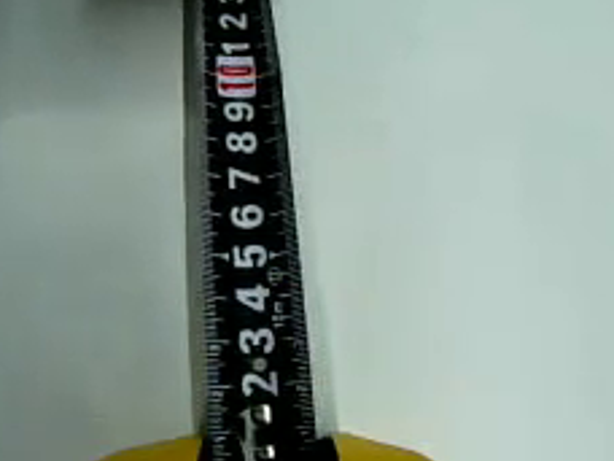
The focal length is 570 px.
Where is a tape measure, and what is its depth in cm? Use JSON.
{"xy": [257, 384], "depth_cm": 11.0}
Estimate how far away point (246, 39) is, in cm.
14.6
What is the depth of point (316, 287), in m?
0.138
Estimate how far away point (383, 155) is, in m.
0.153
